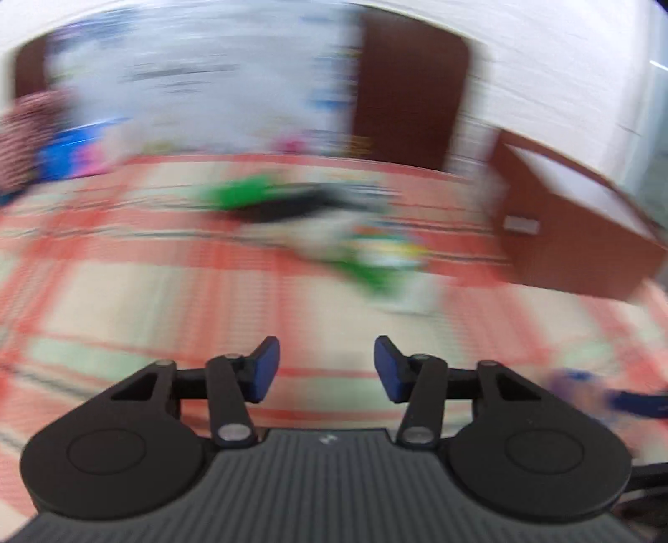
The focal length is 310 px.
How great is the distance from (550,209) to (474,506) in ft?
0.876

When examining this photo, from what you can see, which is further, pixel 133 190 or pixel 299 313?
pixel 133 190

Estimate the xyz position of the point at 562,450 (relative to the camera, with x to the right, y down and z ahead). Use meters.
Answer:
(0.052, 0.040, 0.045)

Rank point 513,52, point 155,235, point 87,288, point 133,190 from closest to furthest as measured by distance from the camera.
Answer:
point 87,288 → point 155,235 → point 133,190 → point 513,52

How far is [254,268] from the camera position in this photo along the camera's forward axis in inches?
9.28

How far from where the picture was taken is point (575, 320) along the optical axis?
24.0 centimetres

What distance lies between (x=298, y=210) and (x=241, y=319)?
10.8 centimetres

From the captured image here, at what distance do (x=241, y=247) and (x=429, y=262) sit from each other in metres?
0.168

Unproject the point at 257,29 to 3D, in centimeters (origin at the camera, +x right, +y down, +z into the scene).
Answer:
(-9.4, -32.7, 32.2)

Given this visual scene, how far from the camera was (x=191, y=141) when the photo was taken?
413 millimetres

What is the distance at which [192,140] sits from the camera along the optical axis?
0.412 metres

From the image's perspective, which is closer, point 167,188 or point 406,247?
point 406,247

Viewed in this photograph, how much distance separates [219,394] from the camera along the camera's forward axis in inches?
2.89

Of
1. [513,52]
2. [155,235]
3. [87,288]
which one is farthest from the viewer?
[513,52]

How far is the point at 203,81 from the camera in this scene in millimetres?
358

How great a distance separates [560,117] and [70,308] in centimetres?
79.1

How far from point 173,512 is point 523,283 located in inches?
12.61

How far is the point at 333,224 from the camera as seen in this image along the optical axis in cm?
23.9

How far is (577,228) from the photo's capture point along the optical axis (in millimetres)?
208

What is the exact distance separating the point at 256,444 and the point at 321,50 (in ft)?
1.474

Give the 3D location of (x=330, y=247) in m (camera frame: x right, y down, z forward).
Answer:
(0.003, -0.017, 0.234)

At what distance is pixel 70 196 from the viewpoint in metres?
0.281

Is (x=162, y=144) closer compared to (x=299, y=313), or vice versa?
(x=299, y=313)
